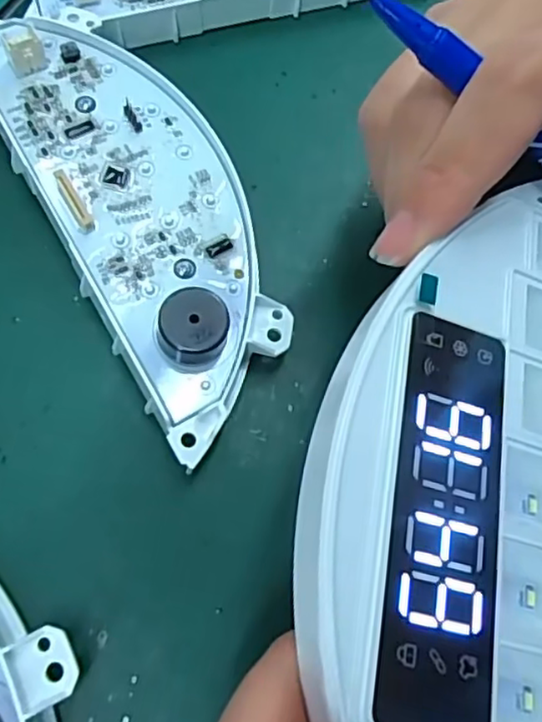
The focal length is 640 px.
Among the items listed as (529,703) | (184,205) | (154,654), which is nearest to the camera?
(529,703)

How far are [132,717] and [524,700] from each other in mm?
99

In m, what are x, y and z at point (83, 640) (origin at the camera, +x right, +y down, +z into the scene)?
(-0.052, 0.076, 0.180)

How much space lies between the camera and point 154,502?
19.5 cm

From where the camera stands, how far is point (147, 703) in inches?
6.97

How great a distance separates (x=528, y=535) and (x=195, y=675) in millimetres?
97

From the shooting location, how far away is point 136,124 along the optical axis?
214 mm

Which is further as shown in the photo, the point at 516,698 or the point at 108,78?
the point at 108,78

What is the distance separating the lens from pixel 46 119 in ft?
0.689

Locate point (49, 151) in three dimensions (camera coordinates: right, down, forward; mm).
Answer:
(-75, -71, 206)

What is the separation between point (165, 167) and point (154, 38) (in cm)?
7.8

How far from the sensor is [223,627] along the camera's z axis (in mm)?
185

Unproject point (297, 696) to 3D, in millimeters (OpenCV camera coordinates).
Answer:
(4, 59, 120)

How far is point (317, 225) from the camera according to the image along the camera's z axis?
0.232 meters

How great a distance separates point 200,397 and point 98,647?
73 mm

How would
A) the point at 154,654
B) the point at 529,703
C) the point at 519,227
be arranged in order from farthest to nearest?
the point at 154,654 → the point at 519,227 → the point at 529,703

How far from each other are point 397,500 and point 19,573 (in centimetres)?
11.6

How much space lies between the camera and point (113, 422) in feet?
0.657

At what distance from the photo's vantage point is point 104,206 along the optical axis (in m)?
0.203

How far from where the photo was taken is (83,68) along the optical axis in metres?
0.218

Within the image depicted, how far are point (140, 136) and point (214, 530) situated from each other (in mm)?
133

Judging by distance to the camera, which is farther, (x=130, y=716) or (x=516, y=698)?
(x=130, y=716)
